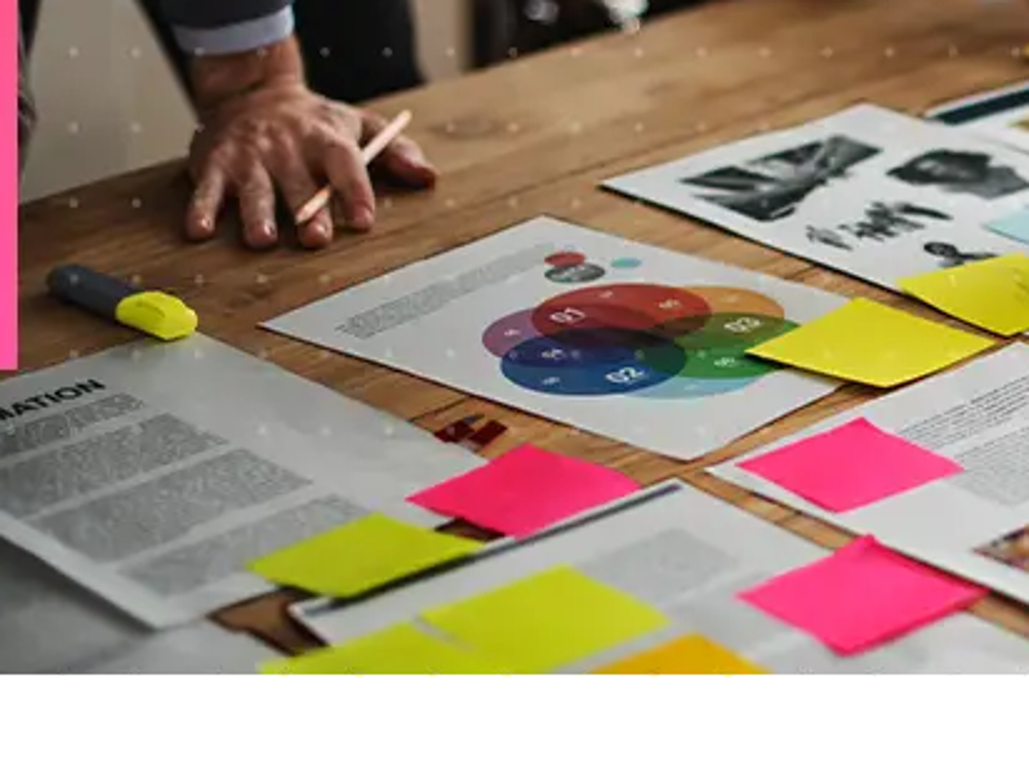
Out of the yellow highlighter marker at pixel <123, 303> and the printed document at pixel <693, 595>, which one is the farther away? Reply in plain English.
It would be the yellow highlighter marker.
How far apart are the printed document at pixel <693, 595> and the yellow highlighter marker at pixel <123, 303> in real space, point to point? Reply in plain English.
Roughly 1.3 feet.
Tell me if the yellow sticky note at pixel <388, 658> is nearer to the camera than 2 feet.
no
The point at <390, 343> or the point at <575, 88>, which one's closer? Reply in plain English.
Pretty sure it's the point at <390, 343>.
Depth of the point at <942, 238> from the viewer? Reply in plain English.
Its depth is about 6.1 feet.
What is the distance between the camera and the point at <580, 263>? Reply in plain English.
Approximately 6.0 feet.
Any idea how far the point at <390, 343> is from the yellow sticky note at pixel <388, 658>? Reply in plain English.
I get 0.9 feet.
